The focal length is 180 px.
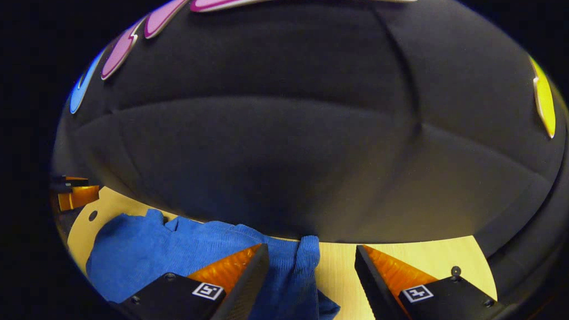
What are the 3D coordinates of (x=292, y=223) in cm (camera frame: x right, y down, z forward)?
(1.0, 9.9, 23.2)

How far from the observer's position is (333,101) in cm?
12.0

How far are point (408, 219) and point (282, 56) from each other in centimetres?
24.8

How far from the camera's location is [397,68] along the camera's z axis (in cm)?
9.0

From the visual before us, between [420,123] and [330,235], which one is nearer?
[420,123]

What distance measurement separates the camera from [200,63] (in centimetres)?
12.1

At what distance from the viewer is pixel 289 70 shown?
0.372ft

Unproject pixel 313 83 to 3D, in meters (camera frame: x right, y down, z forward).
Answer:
(0.019, -0.063, 0.116)

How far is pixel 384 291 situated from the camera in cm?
5.8

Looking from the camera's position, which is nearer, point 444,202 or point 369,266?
point 369,266

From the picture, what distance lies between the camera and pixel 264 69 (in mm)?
117

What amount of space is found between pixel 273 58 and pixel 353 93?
0.06 meters

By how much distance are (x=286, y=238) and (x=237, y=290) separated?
21.0 centimetres

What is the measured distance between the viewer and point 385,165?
14.1cm

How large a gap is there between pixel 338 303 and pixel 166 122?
1.049ft

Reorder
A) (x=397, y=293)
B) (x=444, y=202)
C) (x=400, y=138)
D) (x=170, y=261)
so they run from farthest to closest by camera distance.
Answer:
(x=170, y=261) > (x=444, y=202) > (x=400, y=138) > (x=397, y=293)

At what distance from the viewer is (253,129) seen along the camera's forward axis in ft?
0.50

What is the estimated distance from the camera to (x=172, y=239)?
0.24 meters

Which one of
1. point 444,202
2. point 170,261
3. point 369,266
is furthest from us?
point 170,261

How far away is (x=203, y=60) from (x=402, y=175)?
0.22 meters

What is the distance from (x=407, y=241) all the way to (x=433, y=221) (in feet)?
0.24

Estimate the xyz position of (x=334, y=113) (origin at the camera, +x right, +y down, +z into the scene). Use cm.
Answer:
(3.6, -4.1, 12.6)
